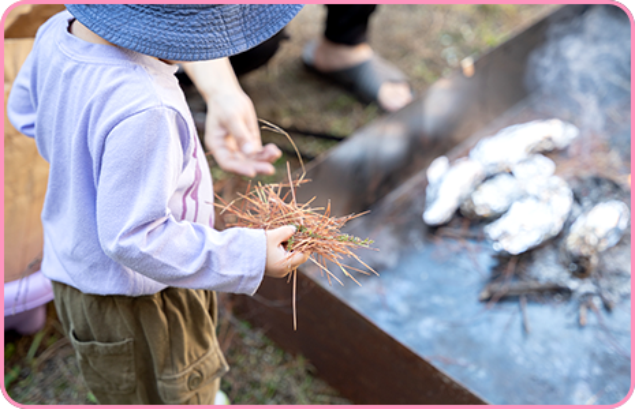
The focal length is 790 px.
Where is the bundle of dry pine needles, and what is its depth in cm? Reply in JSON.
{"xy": [306, 224], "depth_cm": 87.8}
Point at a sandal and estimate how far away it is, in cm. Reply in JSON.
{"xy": [358, 75], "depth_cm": 164.0}
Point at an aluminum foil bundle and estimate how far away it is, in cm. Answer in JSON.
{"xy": [522, 143], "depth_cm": 131.4}
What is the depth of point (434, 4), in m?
1.908
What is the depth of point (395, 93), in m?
1.615
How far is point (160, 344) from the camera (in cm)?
93.5
